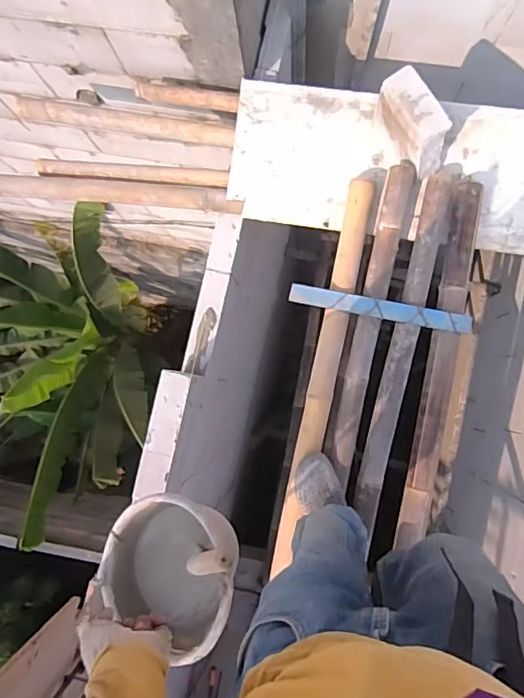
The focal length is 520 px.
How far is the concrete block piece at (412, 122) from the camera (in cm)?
124.3
